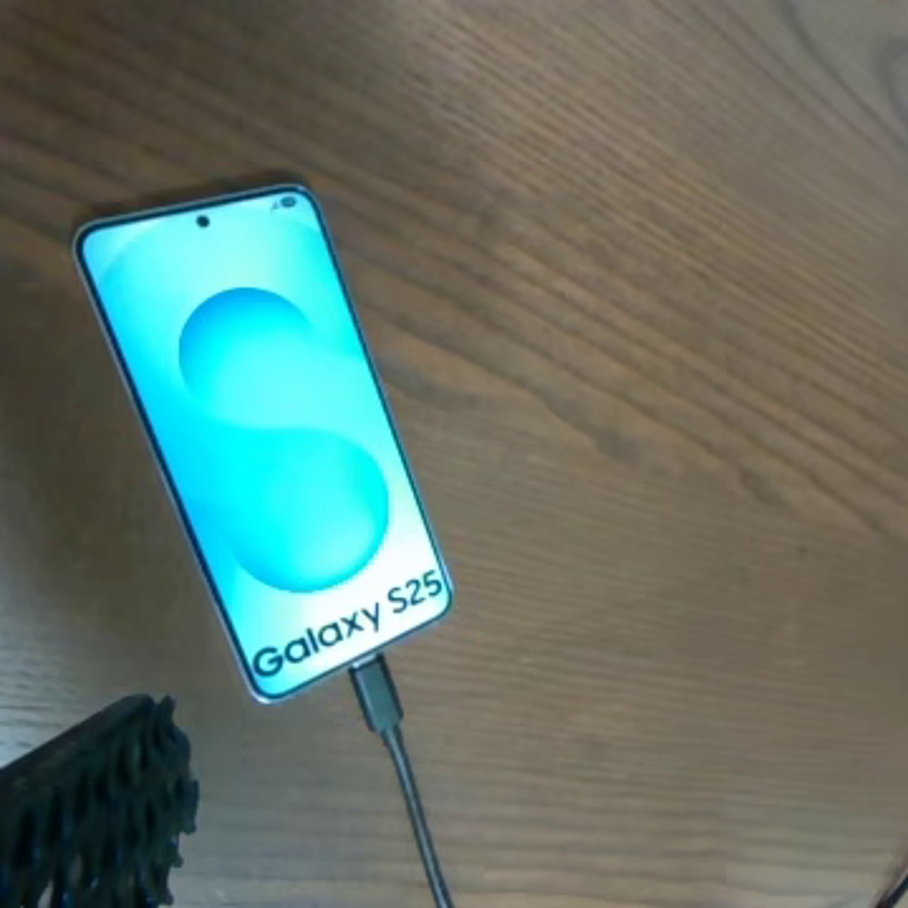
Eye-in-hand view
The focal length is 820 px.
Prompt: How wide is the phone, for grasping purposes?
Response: 0.068 m

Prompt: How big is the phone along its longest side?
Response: 0.145 m

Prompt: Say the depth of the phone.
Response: 0.237 m

